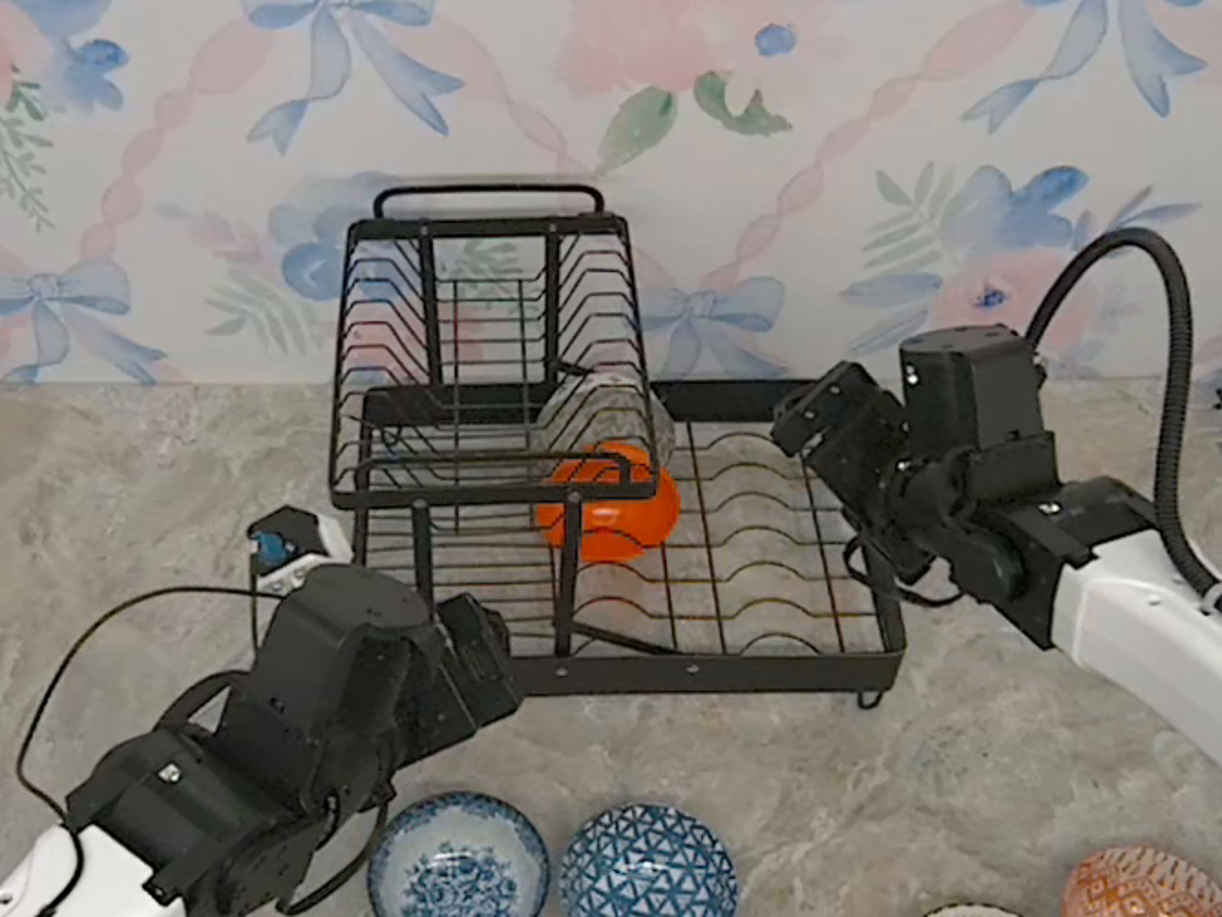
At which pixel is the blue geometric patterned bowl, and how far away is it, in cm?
(647, 886), 92.3 cm
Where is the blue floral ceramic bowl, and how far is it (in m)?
(459, 874), 0.930 m
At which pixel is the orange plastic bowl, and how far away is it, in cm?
(614, 530), 108.6 cm
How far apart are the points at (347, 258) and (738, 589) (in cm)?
39.6
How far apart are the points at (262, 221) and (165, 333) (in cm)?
15.6
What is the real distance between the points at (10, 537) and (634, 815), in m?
0.574
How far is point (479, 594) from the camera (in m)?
1.089
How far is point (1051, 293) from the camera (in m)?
0.769
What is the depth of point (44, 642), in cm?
106.6
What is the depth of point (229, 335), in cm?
120.9
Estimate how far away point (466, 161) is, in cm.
107.3
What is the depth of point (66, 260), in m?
1.154
